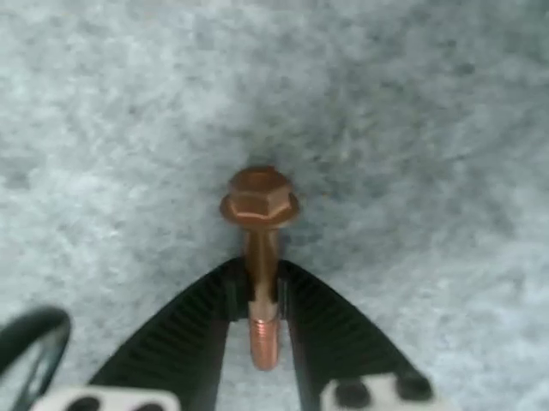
I need to know if the point at x=461, y=238 is closer than 6.6 centimeters to the camera.
no
please estimate depth for the point at x=468, y=56
Give it in cm. Number only.
9.1
What depth does the camera see the point at x=187, y=114 at, in cm? Number only.
10.0
Looking at this photo, what's the depth of the point at x=220, y=36, in cm? Number only.
9.1
Give me the range from the camera to the point at x=188, y=343. Give it in cm. Number only.
9.2
Tell me how far into the scene the point at x=367, y=99 sits, measured from the camera. Give it in cm. Number only.
9.6
What's the camera's distance to the point at x=361, y=19, in cm? Number only.
8.8
